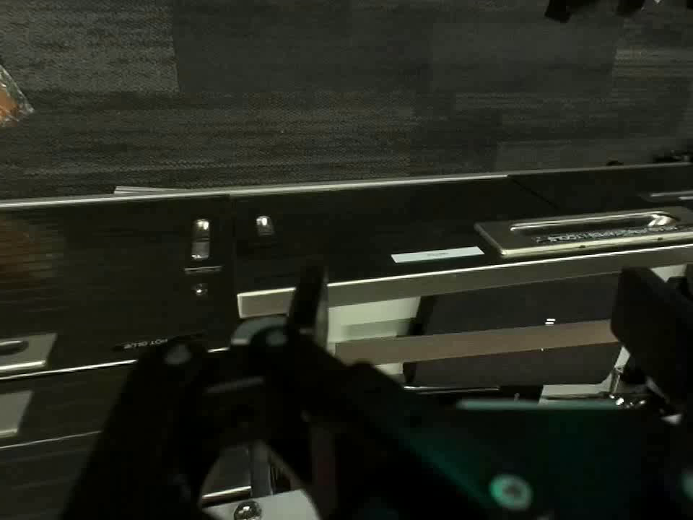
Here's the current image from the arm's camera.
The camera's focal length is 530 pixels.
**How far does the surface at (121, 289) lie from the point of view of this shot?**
around 0.689 m

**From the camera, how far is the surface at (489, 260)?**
around 0.386 m

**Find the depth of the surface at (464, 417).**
around 0.083 m

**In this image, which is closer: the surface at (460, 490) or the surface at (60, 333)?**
the surface at (460, 490)

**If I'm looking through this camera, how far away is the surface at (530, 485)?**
around 0.066 m

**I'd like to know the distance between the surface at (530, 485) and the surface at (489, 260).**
around 0.331 m

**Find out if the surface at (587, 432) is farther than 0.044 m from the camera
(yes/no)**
yes

